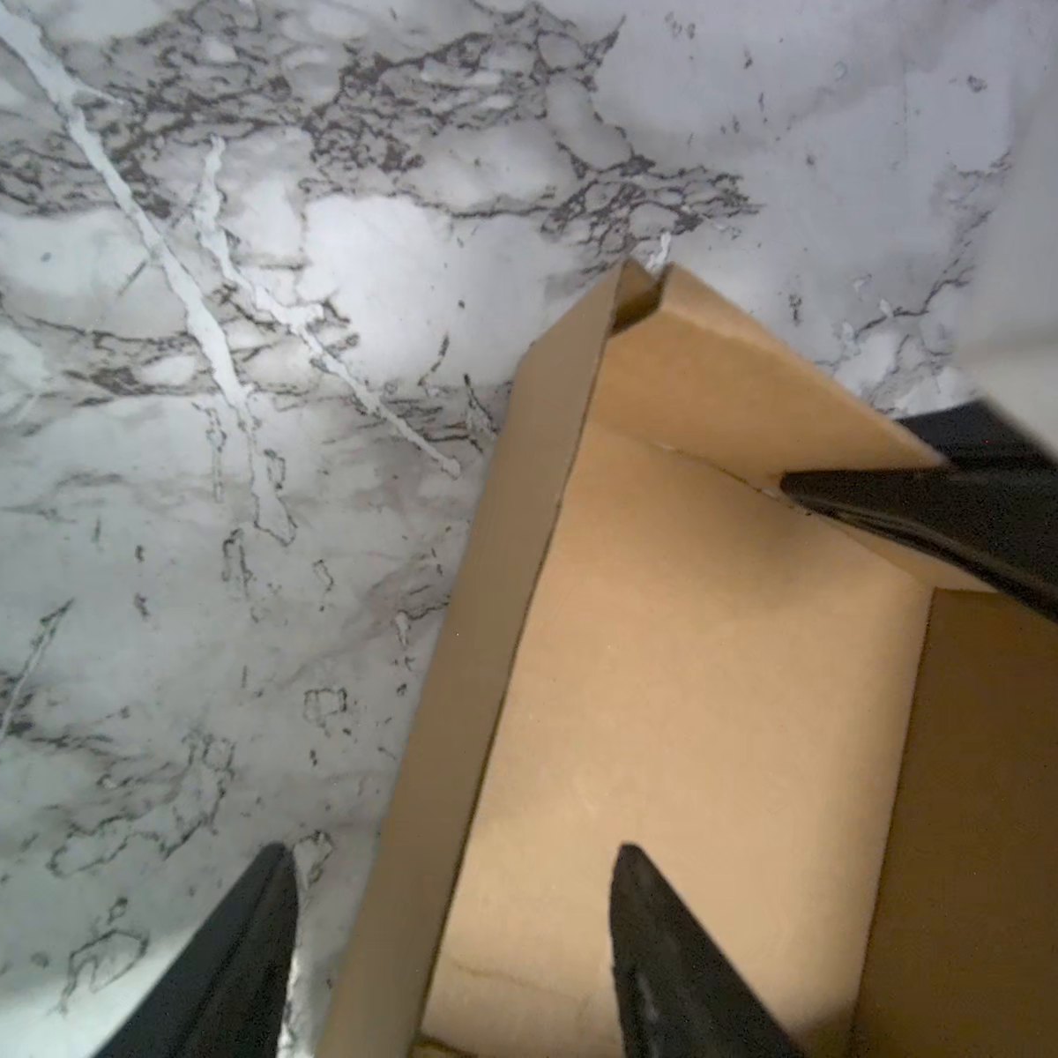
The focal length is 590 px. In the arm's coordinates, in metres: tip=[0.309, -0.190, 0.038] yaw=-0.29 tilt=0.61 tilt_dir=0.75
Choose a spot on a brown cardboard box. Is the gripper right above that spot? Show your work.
Brown cardboard box: pixel (896, 780)
Spot straight below the gripper: (397, 819)
Gap right in the picture ≈ 0.142 m
Gap up in the picture ≈ -0.009 m, ignoring height (the point only appears above the landing spot because of the viewpoint)
Picture right, in the arm's axes = (cos(yaw), sin(yaw)) = (cos(-0.29), sin(-0.29)) = (0.958, -0.286)
Picture up, in the arm's axes = (-sin(yaw), cos(yaw)) = (0.286, 0.958)
Move = gap right × picture right + gap up × picture up = 0.142 × (0.958, -0.286) + (-0.009) × (0.286, 0.958) = (0.133, -0.049) m
New position = tip + move = (0.309, -0.190) + (0.133, -0.049) = (0.442, -0.239) m
Length of the move = √(0.133² + (-0.049)²) = 0.142 m
Lined up (within 0.02 m)? 0.142 ≥ 0.02, so no
